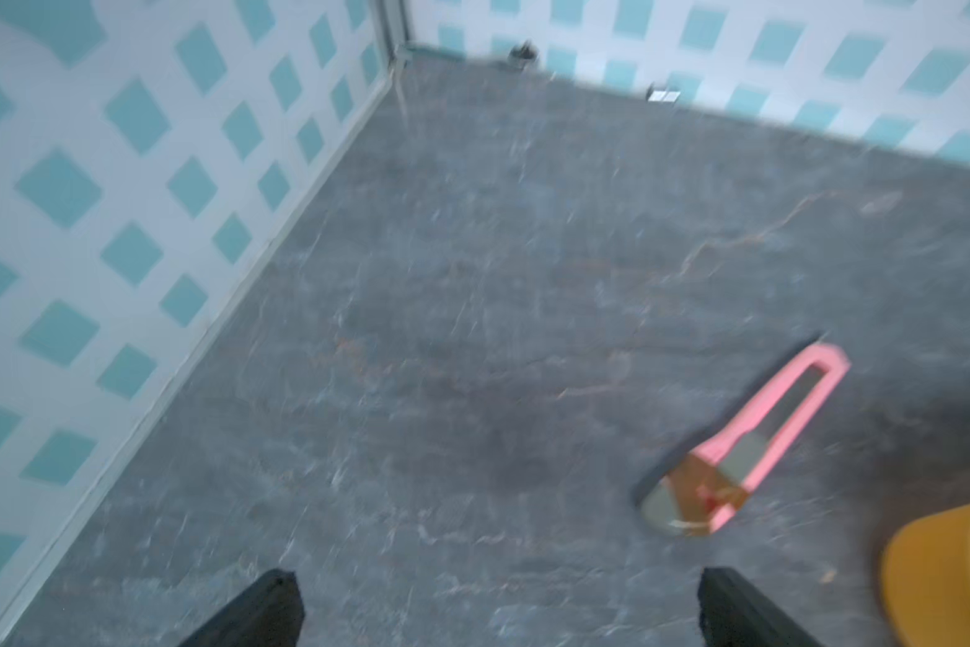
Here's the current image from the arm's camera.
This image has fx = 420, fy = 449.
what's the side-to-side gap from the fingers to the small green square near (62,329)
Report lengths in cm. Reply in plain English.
Seen from the wrist camera, the small green square near (62,329) is offset from the fingertips by 25.6 cm to the left.

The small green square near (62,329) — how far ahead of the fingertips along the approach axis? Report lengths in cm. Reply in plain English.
In the gripper's forward direction, the gap from the tips to the small green square near (62,329) measures 16.9 cm.

